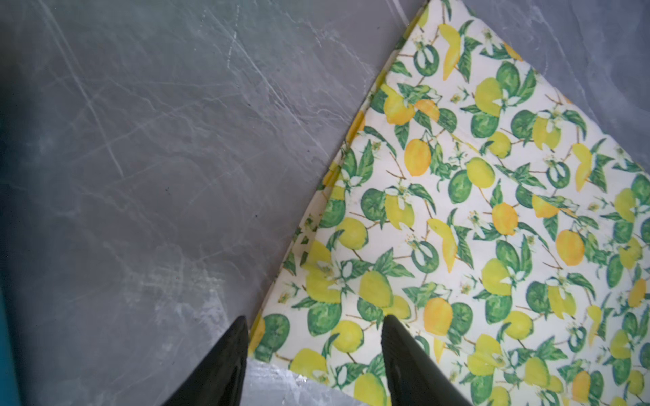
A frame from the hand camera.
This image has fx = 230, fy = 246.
**Along the line the hand is pointing, how far ahead of the fingertips does the lemon skirt at pixel (475, 223) lie? Answer in a sentence.**
In the pointing direction, the distance still to close between the jaws and the lemon skirt at pixel (475, 223) is 71 mm.

**What's the left-right and up-down distance between where the gripper is pointing and the lemon skirt at pixel (475, 223)? Answer in a sentence.**
Centering the claw on the lemon skirt at pixel (475, 223) means moving it 109 mm to the right and 3 mm up.

